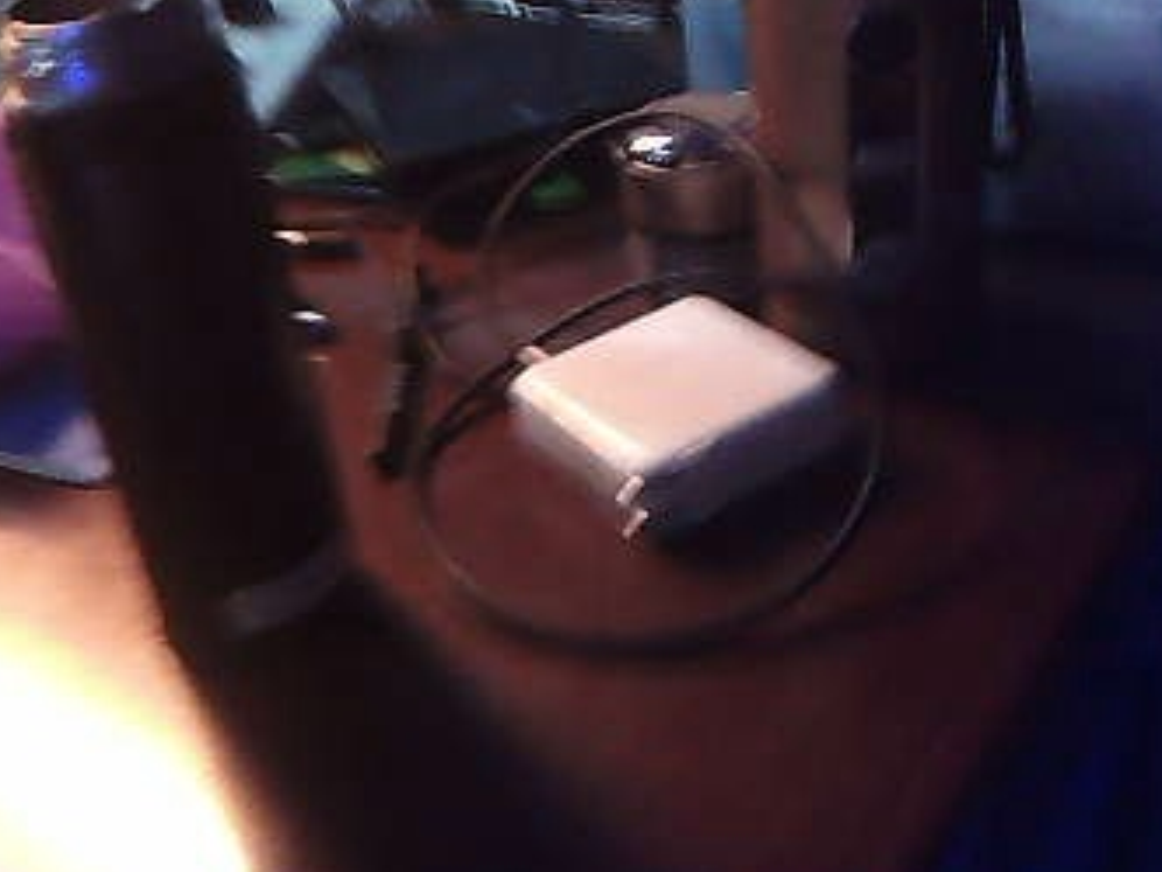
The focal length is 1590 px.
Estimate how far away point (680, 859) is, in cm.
38.0
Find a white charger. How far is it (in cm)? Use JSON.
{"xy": [680, 411], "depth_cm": 49.2}
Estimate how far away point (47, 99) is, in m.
0.390
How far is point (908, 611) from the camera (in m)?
0.439
